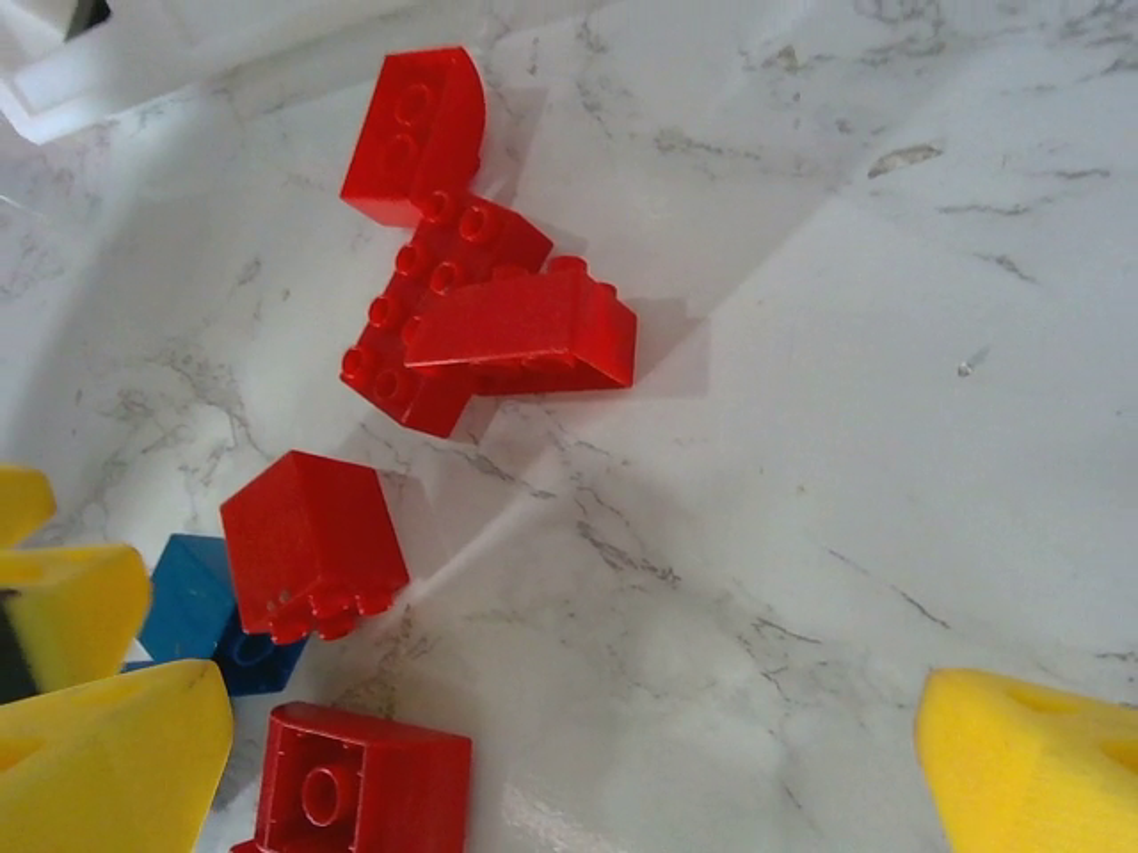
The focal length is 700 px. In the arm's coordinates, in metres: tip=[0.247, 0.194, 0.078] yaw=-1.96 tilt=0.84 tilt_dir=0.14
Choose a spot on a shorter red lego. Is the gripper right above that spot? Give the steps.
Shorter red lego: pixel (420, 137)
Spot straight below the gripper: (727, 674)
Error right in the image: about -0.075 m
Error up in the image: about 0.146 m
Image right, in the arm's axes = (cos(yaw), sin(yaw)) = (cos(-1.96), sin(-1.96)) = (-0.379, -0.925)
Image up, in the arm's axes = (-sin(yaw), cos(yaw)) = (0.925, -0.379)
Move = error right * image right + error up * image up = -0.075 * (-0.379, -0.925) + 0.146 * (0.925, -0.379) = (0.163, 0.014) m
Target = tip + move = (0.247, 0.194) + (0.163, 0.014) = (0.410, 0.208) m
Length of the move = sqrt(0.163^2 + 0.014^2) = 0.164 m
Lined up (within 0.02 m)? 0.164 >= 0.02, so no
